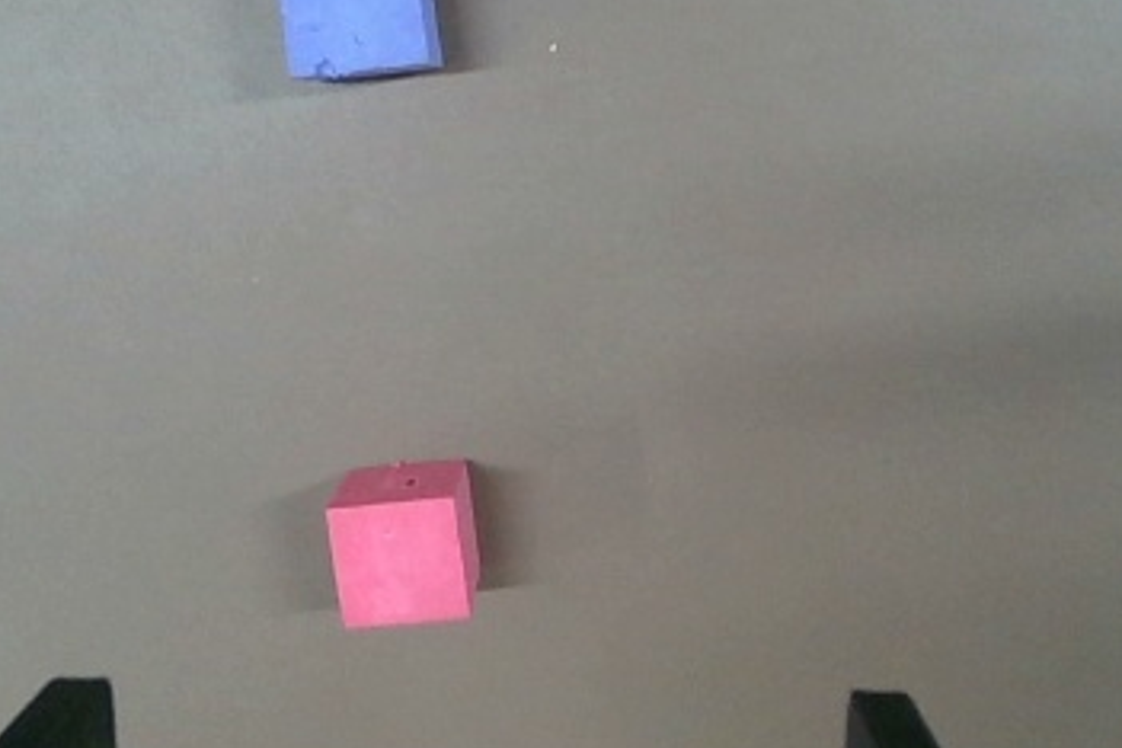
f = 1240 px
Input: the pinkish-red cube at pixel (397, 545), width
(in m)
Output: Close to 0.068 m.
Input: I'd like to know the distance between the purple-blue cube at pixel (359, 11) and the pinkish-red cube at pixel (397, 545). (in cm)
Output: Estimated: 23.9 cm.
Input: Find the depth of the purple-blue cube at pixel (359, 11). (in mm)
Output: That's 529 mm.
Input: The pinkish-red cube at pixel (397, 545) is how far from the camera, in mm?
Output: It's 567 mm away.
